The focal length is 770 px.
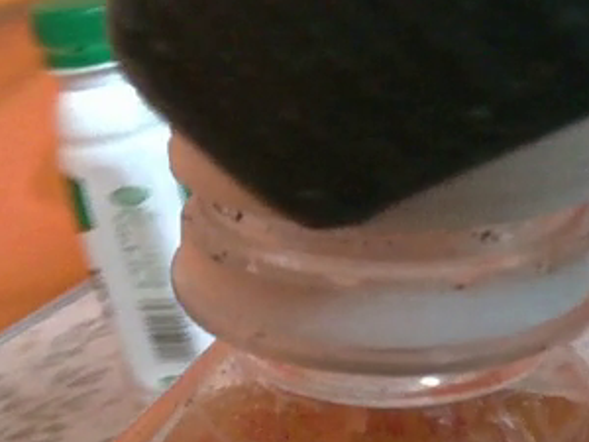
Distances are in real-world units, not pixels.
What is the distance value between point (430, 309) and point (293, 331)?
0.014 m

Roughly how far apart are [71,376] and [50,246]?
0.157m

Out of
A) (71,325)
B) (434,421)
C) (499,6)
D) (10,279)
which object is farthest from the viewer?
(10,279)

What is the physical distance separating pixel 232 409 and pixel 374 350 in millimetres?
17

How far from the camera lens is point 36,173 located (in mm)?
565

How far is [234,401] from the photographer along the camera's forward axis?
0.082 m

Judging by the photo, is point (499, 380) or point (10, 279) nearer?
point (499, 380)

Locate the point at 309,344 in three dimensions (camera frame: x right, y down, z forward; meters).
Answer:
(0.002, 0.012, 0.075)

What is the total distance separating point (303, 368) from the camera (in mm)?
77

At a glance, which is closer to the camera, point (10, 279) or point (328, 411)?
point (328, 411)

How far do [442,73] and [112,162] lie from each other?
0.236 meters

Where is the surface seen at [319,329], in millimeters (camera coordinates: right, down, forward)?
(2, 11, 75)

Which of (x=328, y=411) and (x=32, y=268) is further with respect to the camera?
(x=32, y=268)

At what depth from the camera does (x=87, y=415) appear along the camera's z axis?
0.408 meters

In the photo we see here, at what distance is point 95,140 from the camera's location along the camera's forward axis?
0.890 ft

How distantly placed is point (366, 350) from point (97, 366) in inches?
15.89

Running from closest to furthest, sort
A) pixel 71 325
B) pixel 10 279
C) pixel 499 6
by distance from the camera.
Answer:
pixel 499 6 < pixel 71 325 < pixel 10 279

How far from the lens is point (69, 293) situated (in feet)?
1.834

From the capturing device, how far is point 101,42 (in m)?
0.263

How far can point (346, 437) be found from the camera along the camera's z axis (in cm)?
7.6

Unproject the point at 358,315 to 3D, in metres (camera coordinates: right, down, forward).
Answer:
(0.006, 0.009, 0.073)

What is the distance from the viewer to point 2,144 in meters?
0.545
